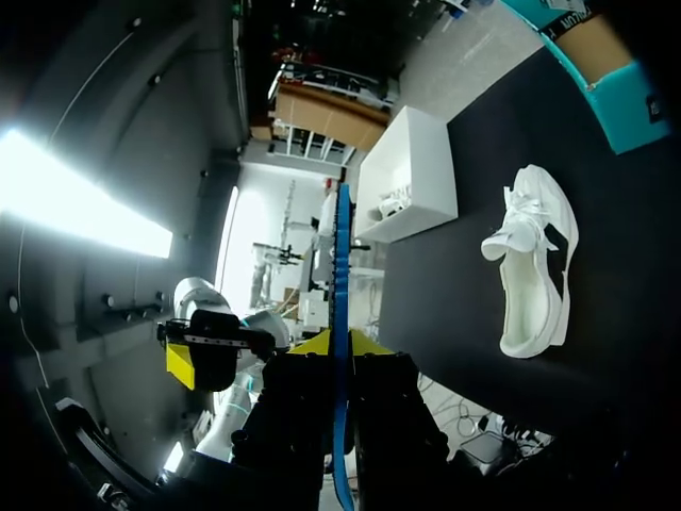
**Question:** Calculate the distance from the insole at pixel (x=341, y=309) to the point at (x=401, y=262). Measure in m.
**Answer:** approx. 0.67 m

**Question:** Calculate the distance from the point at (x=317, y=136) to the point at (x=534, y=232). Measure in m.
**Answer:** approx. 5.33 m

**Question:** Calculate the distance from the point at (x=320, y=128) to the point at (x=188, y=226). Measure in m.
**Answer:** approx. 3.37 m

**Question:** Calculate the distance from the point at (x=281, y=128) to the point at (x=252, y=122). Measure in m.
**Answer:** approx. 0.74 m

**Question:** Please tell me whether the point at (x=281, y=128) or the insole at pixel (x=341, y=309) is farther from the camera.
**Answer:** the point at (x=281, y=128)

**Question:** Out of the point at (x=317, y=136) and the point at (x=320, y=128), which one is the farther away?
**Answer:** the point at (x=317, y=136)

